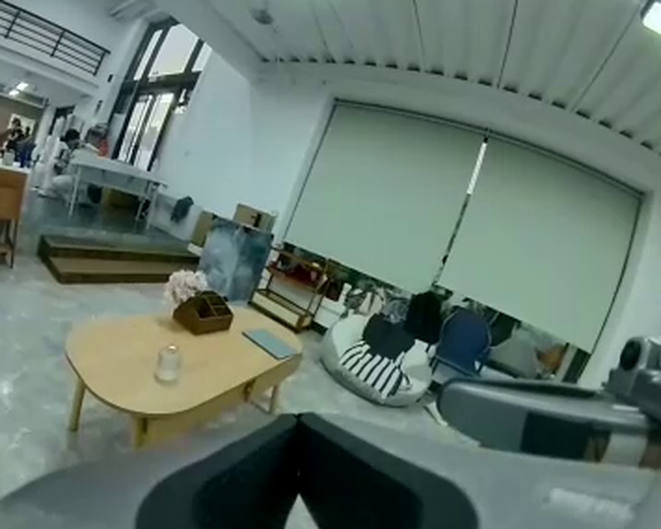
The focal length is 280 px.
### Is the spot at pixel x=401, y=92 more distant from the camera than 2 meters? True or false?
True

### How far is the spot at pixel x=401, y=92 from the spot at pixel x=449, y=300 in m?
2.01 meters

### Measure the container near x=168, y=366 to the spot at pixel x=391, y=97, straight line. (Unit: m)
2.97 meters

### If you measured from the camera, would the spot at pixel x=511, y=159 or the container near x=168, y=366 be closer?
The container near x=168, y=366

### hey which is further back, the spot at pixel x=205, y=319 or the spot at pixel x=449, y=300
The spot at pixel x=449, y=300

